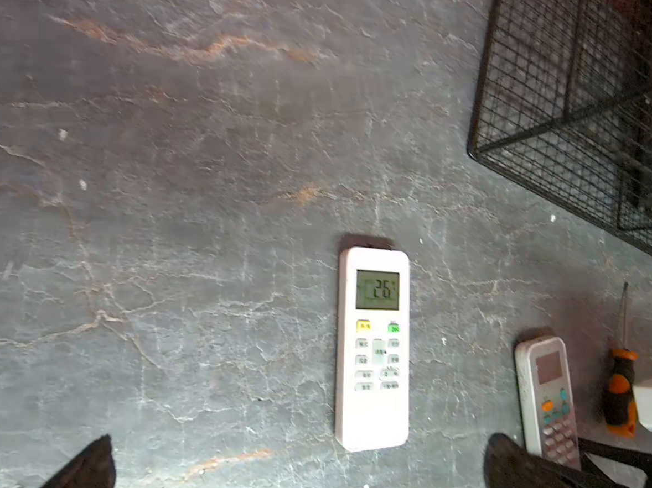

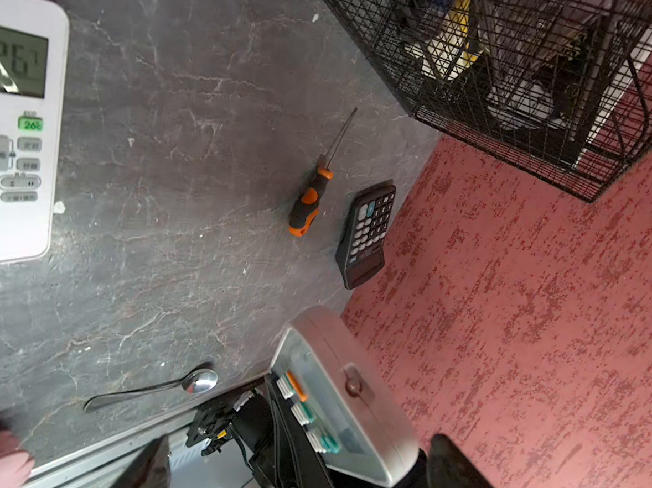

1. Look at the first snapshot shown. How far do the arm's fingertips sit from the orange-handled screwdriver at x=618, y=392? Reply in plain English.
It measures 43.0 centimeters.
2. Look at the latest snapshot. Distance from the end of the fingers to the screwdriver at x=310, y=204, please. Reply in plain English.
About 34.4 centimeters straight-line.
